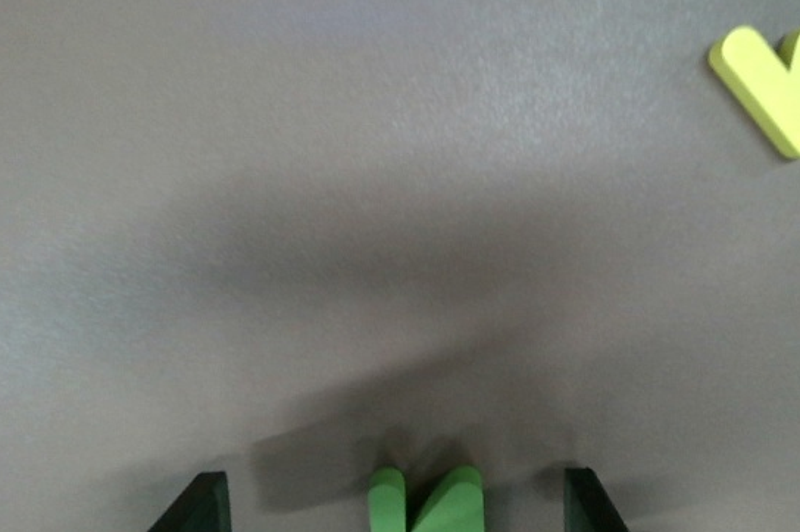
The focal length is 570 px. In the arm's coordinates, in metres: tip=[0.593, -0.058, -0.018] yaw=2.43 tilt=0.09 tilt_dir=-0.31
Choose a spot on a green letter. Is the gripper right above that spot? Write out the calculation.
Green letter: at (453, 512)
Going straight down, the gripper lands at: (397, 479)
Offset right in the picture ≈ 0.017 m
Offset up in the picture ≈ 0.002 m
Picture right, in the arm's axes = (cos(yaw), sin(yaw)) = (cos(2.43), sin(2.43)) = (-0.757, 0.653)
Picture up, in the arm's axes = (-sin(yaw), cos(yaw)) = (-0.653, -0.757)
Move = offset right * picture right + offset up * picture up = 0.017 * (-0.757, 0.653) + 0.002 * (-0.653, -0.757) = (-0.014, 0.010) m
Goal = tip + move = (0.593, -0.058) + (-0.014, 0.010) = (0.579, -0.048) m
Length of the move = sqrt((-0.014)^2 + 0.010^2) = 0.017 m
Lined up (within 0.02 m)? 0.017 < 0.02, so yes
